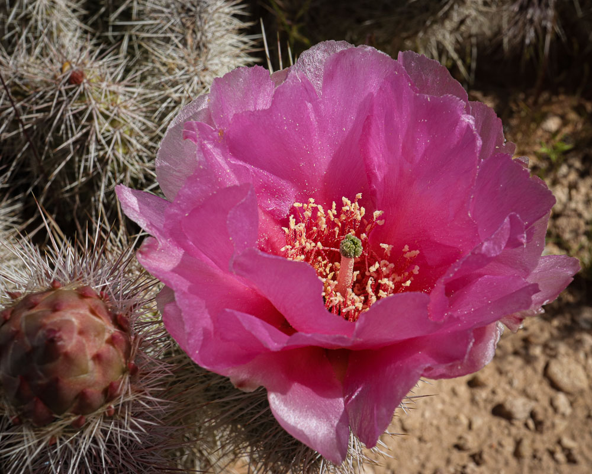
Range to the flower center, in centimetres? roughly 14.4 cm
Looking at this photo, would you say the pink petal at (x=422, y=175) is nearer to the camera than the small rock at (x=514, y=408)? yes
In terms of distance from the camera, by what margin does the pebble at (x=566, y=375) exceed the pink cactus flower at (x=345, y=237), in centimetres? roughly 7.9 cm
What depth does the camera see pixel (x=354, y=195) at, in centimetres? roughly 15.7 cm
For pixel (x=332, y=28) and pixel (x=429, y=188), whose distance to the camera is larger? pixel (x=332, y=28)
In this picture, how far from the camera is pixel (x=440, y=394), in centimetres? roughly 22.5 cm
